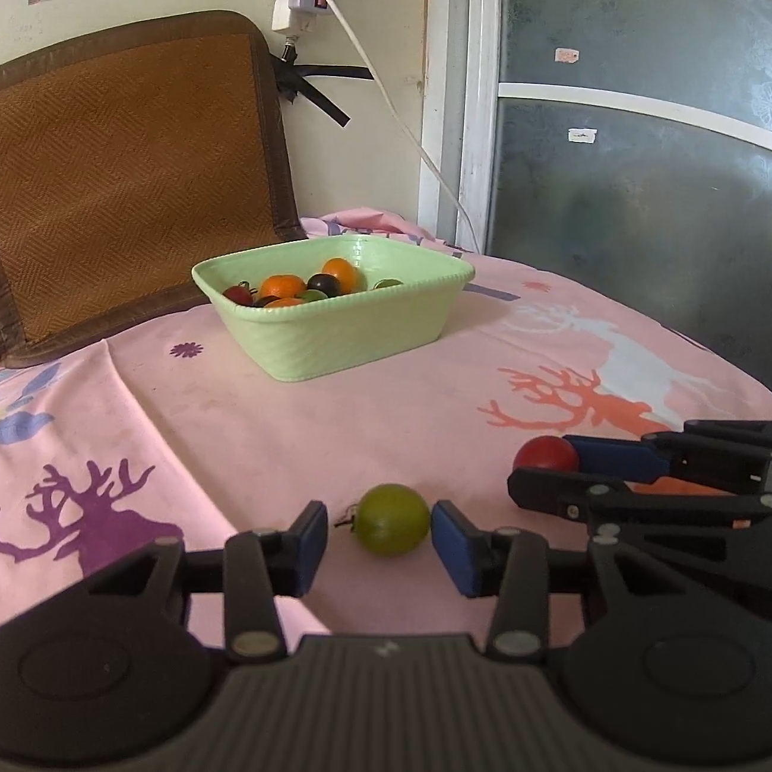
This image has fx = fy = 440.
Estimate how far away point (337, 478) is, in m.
0.196
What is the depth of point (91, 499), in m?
0.172
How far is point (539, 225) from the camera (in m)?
0.565
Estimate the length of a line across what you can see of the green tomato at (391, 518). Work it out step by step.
Real size ~ 2.7 cm
Edge pixels: (391, 483), (391, 557)
Apparent size = 557 - 483 = 74 px
